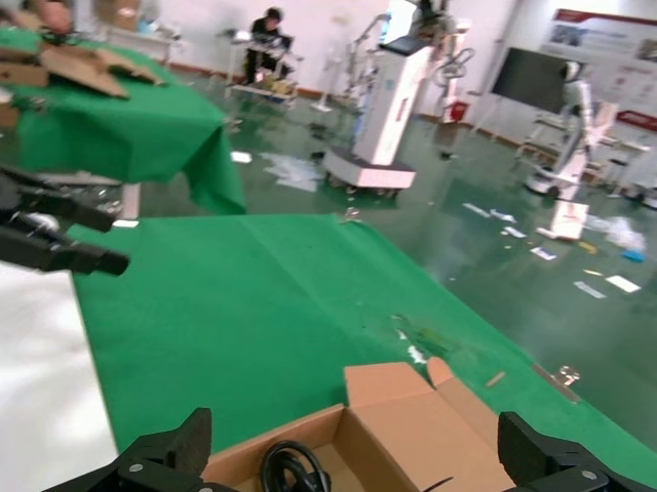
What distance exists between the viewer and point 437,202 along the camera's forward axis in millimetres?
3577

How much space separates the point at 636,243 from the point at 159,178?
445.3cm

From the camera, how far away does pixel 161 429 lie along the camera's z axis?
379 mm

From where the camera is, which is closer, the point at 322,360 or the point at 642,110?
the point at 322,360

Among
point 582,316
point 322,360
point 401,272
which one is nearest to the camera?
point 322,360

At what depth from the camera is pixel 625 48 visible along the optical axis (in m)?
5.099

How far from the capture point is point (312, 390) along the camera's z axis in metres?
0.469

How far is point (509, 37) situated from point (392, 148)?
4506mm

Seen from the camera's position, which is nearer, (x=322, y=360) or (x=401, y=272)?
(x=322, y=360)

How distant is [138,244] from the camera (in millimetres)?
620

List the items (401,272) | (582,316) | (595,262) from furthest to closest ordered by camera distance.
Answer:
(595,262)
(582,316)
(401,272)

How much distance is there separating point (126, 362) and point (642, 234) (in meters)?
5.201

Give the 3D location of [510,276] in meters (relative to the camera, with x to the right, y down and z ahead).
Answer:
(1.214, 0.189, 2.703)

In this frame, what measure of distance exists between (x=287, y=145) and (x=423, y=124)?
350.2 cm

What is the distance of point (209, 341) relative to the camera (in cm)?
49.1

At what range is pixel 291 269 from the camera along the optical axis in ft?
2.217

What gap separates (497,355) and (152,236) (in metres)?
0.579

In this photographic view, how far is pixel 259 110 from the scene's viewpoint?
15.111 ft

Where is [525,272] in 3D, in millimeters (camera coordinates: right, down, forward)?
(1363, 167, 2806)

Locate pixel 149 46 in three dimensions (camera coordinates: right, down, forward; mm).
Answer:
(-1827, -2037, 4013)

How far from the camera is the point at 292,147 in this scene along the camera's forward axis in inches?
148.32

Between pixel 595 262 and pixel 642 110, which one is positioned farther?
pixel 642 110

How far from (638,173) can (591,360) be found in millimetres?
4293
